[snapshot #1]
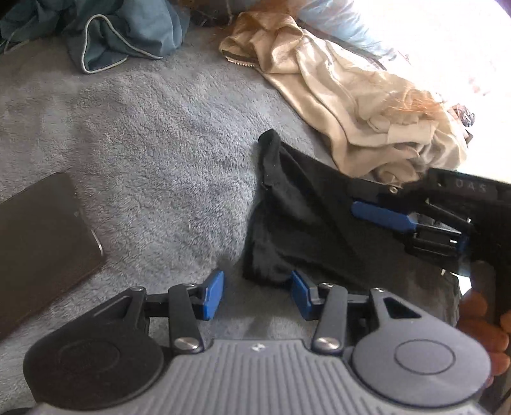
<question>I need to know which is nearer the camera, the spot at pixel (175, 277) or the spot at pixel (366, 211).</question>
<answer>the spot at pixel (175, 277)</answer>
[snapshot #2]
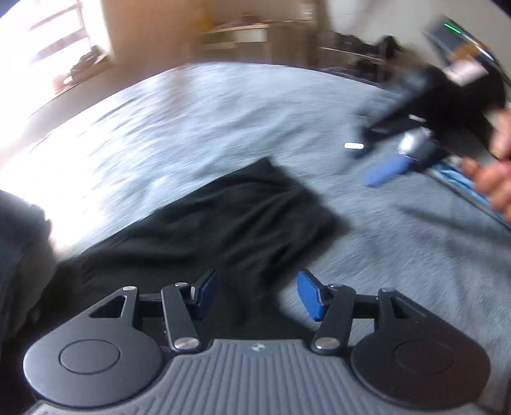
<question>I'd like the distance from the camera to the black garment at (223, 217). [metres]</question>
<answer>roughly 0.27 m</answer>
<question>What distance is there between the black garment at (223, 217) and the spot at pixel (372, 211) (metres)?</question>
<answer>roughly 0.18 m</answer>
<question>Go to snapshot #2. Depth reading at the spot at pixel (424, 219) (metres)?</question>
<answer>roughly 0.24 m</answer>
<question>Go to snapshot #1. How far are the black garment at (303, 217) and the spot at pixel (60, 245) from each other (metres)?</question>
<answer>roughly 0.18 m</answer>
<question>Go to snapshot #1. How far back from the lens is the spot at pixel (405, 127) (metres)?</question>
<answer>roughly 0.25 m</answer>
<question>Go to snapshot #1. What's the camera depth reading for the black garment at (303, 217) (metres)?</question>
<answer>roughly 0.19 m</answer>
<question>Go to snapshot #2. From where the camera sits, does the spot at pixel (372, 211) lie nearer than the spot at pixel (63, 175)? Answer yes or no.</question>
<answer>yes</answer>
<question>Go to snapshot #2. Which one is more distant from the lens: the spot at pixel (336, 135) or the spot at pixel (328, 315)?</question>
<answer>the spot at pixel (336, 135)</answer>
